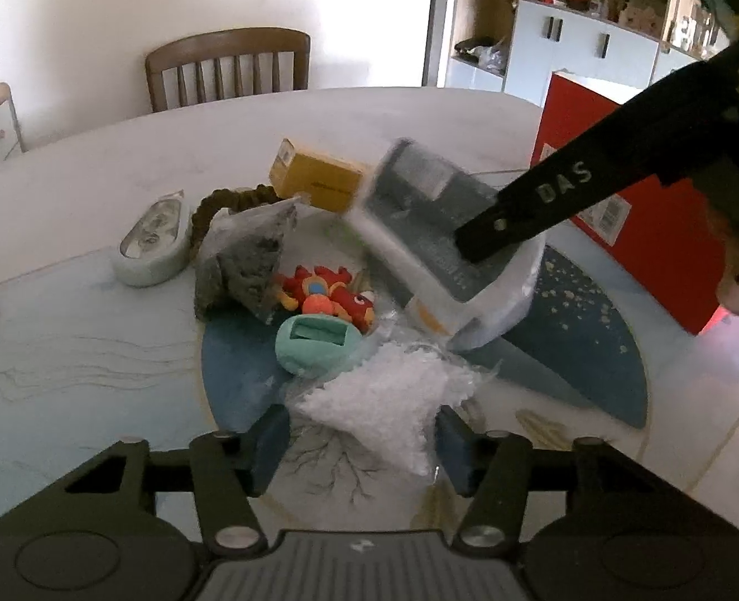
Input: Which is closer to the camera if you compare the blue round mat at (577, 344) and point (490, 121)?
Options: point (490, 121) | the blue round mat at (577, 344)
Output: the blue round mat at (577, 344)
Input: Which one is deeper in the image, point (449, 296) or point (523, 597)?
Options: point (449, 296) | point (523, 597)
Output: point (449, 296)
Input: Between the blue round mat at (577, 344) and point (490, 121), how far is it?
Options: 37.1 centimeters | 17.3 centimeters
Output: 37.1 centimeters
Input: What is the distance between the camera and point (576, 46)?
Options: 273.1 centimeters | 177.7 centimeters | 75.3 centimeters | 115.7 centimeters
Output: 177.7 centimeters
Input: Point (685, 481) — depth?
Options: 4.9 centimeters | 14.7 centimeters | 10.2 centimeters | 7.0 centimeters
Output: 14.7 centimeters
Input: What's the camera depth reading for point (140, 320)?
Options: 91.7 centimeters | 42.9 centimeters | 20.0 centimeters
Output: 20.0 centimeters
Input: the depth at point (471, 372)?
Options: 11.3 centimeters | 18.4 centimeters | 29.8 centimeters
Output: 18.4 centimeters
